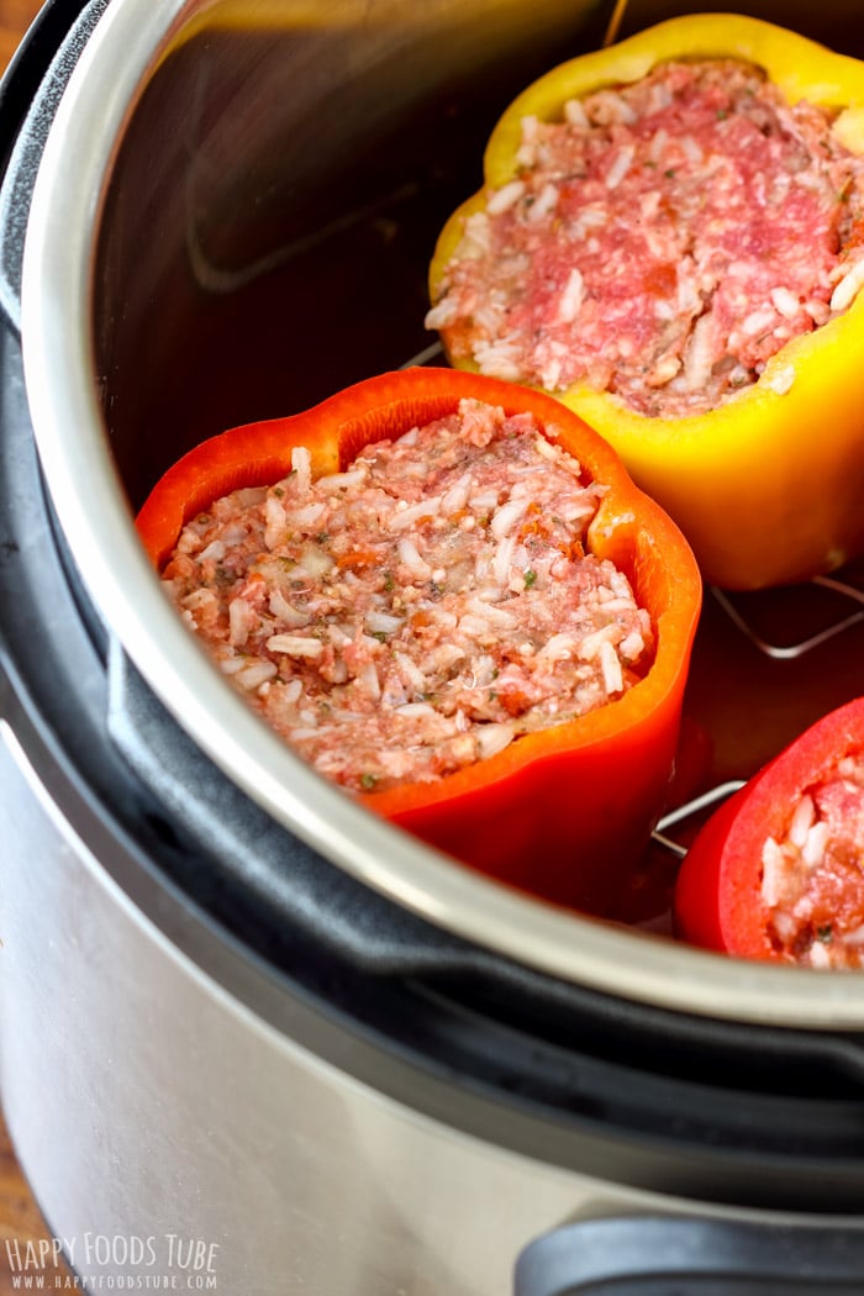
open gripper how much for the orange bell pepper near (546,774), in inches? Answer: 3.2 in
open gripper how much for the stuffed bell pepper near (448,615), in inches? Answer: 3.3 in
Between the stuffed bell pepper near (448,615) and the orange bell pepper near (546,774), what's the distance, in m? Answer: 0.030 m
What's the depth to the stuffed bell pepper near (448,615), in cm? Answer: 33.0 cm
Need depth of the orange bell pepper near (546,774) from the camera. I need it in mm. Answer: 318 mm
